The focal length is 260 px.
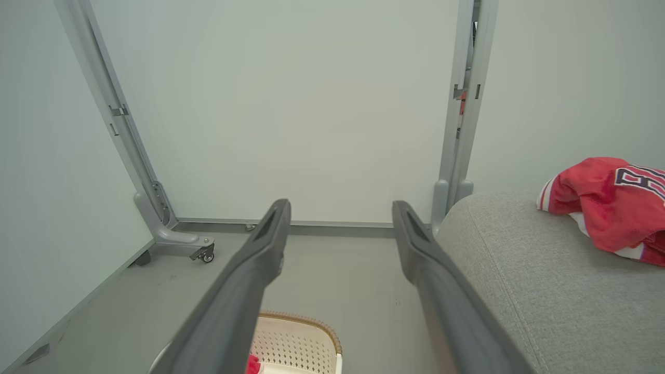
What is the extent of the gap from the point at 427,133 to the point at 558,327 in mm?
531

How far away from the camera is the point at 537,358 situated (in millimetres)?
227

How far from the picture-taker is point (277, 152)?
0.778 metres

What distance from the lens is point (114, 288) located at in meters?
0.771

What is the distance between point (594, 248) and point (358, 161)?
1.761 feet

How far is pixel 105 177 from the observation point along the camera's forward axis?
67.9cm

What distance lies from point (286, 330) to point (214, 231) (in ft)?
2.103

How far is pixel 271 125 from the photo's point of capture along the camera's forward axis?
0.740 metres

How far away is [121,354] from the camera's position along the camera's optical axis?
58.2 cm

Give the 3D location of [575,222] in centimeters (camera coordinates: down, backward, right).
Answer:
(4.9, -33.8, 33.4)

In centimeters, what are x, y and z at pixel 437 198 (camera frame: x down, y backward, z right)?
(3.5, -75.3, 31.3)

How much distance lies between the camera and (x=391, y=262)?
0.777 meters

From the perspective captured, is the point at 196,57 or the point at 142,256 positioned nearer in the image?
the point at 196,57

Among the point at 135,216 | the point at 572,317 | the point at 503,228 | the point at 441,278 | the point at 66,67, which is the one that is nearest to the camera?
the point at 441,278

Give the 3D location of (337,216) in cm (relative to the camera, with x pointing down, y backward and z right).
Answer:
(10.0, -85.2, 1.8)

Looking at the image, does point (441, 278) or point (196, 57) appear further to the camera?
point (196, 57)

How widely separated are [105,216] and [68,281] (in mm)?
178

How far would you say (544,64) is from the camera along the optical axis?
22.49 inches

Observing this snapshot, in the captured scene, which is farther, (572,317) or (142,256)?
(142,256)

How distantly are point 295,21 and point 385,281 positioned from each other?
0.718 m

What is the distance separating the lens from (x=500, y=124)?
2.122 feet

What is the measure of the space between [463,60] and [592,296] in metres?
0.544

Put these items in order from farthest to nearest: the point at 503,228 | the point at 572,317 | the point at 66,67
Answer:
the point at 66,67 > the point at 503,228 > the point at 572,317
